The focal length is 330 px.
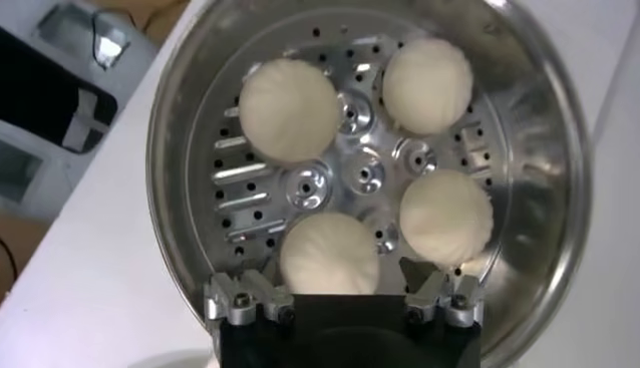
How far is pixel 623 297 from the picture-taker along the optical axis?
18.85 inches

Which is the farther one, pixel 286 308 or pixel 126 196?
pixel 126 196

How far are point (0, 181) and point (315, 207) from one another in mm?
956

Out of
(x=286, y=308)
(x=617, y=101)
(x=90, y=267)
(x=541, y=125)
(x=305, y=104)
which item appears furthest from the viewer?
(x=617, y=101)

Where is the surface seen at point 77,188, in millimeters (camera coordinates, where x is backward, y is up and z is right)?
(-369, -4, -269)

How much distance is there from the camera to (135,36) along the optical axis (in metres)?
0.90

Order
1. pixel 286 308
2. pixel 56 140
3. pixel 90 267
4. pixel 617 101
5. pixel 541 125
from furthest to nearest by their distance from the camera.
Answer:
pixel 56 140
pixel 617 101
pixel 90 267
pixel 541 125
pixel 286 308

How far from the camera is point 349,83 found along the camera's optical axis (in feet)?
0.92

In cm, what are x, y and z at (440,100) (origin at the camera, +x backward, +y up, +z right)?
(-25.1, 6.3, 9.2)

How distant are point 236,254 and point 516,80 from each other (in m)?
0.27

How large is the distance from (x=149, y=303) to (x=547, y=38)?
0.45m

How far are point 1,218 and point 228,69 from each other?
1.07 metres

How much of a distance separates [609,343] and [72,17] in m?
1.31

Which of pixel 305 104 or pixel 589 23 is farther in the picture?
pixel 589 23

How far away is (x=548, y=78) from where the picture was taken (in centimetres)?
24.2

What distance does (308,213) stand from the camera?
0.26m

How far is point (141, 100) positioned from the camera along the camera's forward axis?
1.289ft

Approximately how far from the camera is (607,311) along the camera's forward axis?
1.556ft

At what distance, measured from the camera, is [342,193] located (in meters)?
0.27

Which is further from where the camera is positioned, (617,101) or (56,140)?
(56,140)

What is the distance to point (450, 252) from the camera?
240 mm

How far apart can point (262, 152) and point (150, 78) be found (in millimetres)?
250

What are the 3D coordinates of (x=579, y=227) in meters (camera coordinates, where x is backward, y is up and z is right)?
(-0.224, -0.030, 0.178)
